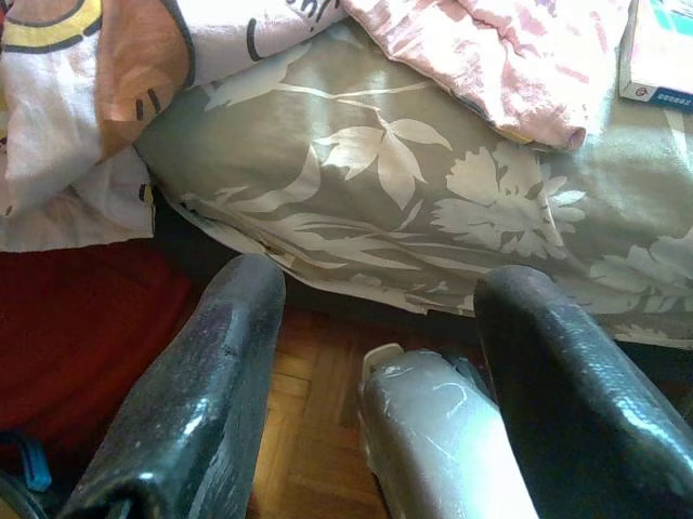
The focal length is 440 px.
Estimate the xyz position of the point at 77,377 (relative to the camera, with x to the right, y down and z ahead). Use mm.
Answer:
(-326, 146, 527)

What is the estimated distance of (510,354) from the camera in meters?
0.086

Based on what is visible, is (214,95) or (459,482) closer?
(459,482)

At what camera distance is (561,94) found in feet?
0.848

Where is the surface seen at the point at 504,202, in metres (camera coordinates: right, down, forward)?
(0.105, -0.037, 0.295)

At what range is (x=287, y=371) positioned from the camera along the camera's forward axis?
0.658 m

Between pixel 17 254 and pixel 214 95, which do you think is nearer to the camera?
pixel 214 95

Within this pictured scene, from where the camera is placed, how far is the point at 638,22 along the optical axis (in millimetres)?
293

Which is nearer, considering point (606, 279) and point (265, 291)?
point (265, 291)

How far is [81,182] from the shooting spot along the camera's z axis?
28.7 cm

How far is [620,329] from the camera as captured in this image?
41.2 centimetres

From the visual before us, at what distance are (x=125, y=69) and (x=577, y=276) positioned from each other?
0.344 metres

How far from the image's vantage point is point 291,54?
0.290 metres

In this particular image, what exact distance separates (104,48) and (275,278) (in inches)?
9.12

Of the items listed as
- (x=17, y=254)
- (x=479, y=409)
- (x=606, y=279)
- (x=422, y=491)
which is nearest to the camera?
(x=422, y=491)

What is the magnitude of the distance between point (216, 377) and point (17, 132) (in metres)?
0.269

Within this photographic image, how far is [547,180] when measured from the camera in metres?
0.286

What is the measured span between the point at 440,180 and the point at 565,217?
89 millimetres

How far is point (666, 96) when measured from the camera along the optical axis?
27.4cm

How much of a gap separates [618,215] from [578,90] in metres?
0.089

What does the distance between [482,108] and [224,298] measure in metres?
0.240

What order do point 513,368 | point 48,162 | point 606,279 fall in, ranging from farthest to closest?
point 606,279 > point 48,162 > point 513,368

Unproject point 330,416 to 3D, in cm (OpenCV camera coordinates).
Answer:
(-2.4, 22.8, 62.8)
